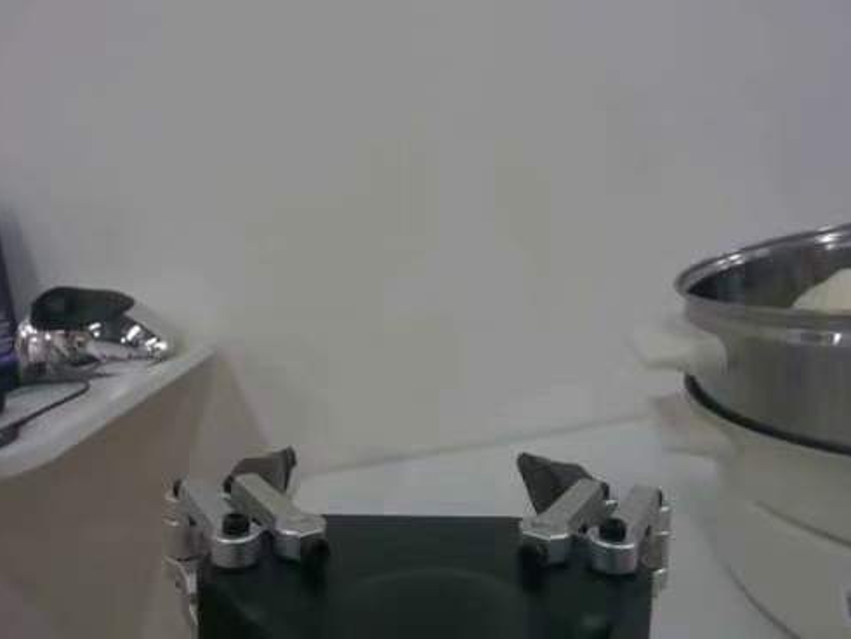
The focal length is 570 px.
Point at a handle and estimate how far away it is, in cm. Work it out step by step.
Pixel: (679, 346)
Opposite edges: (632, 336), (724, 353)
Apparent size = sqrt((724 - 632)^2 + (353 - 336)^2) = 94 px
Real size: about 5.9 cm
Depth = focal length * real size / apparent size = 570 * 5.9 / 94 = 35.8 cm
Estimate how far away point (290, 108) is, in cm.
68.5
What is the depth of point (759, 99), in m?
0.621
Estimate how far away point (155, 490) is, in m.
0.817
